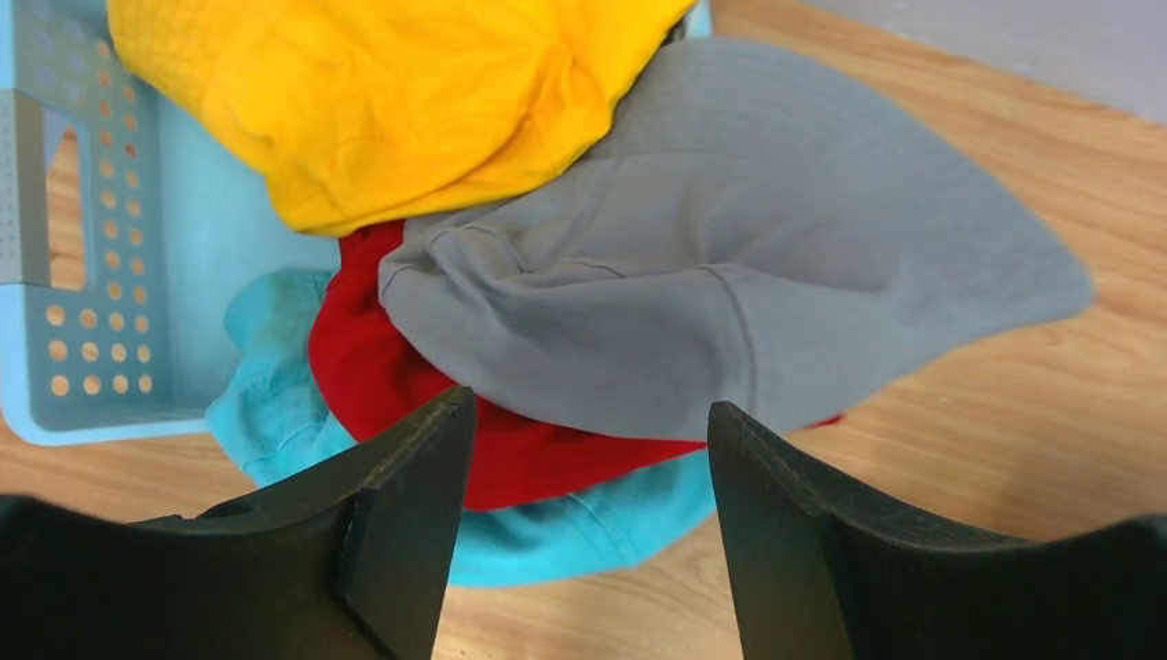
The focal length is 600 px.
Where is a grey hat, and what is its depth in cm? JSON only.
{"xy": [771, 248], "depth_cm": 20.4}
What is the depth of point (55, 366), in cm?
24.3
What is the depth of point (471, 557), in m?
0.20
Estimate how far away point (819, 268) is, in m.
0.19
